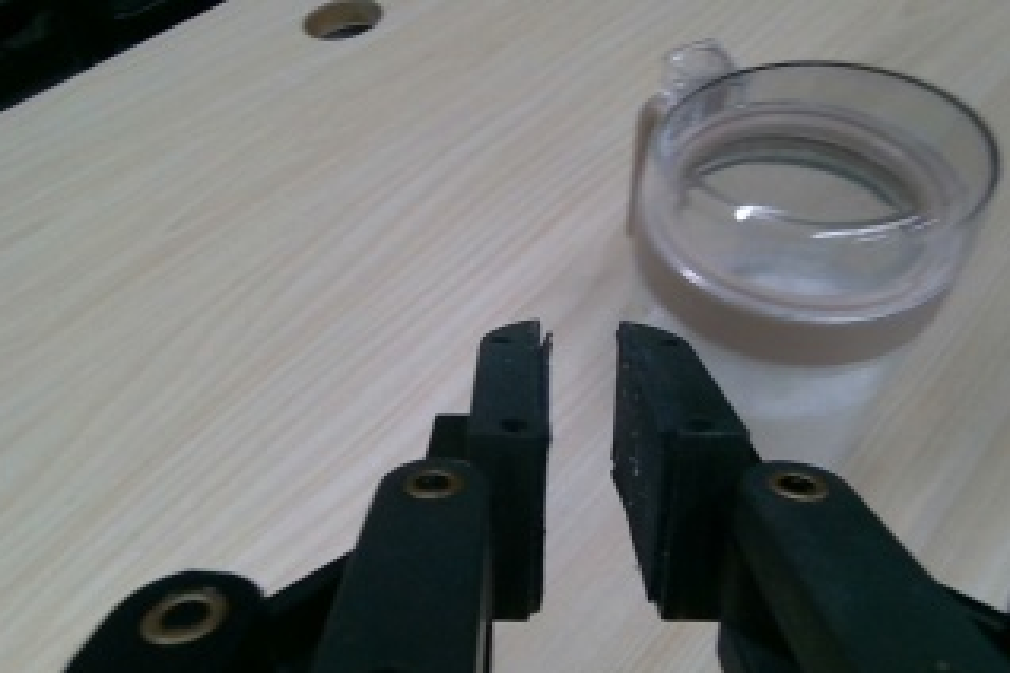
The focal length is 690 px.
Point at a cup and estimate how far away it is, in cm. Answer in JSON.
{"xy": [817, 173], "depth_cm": 19.1}
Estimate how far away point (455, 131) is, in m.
0.348
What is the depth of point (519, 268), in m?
0.291
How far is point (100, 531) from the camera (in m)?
0.234
